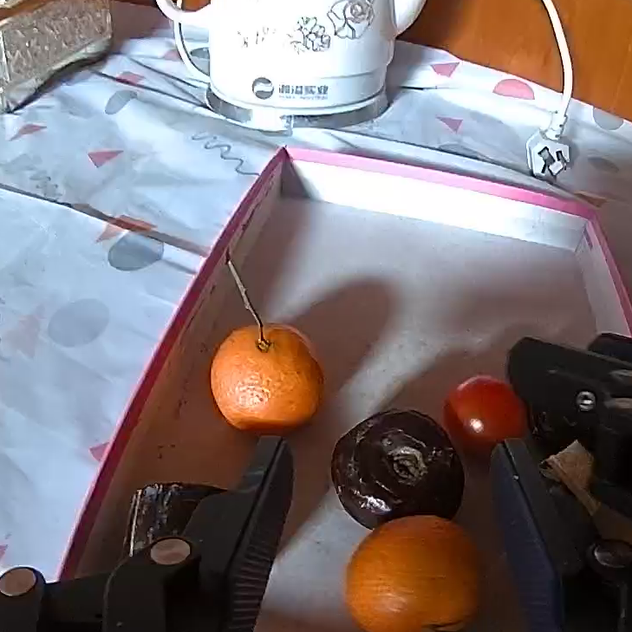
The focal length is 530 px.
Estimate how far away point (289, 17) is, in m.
0.324
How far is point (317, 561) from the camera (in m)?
0.155
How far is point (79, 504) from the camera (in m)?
0.153
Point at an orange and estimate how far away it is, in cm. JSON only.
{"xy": [413, 578], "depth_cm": 12.0}
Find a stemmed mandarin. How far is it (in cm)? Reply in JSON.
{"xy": [266, 377], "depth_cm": 16.9}
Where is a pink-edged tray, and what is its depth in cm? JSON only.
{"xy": [446, 178], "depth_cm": 29.4}
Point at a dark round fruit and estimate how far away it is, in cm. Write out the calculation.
Position in the image: (399, 468)
Edge pixels: (330, 475), (459, 459)
Size in pixels = √((459 − 330)² + (475 − 459)²) = 130 px
True size ≈ 4.1 cm
Distance = focal length × true size / size in pixels = 530 × 4.1 / 130 = 16.7 cm
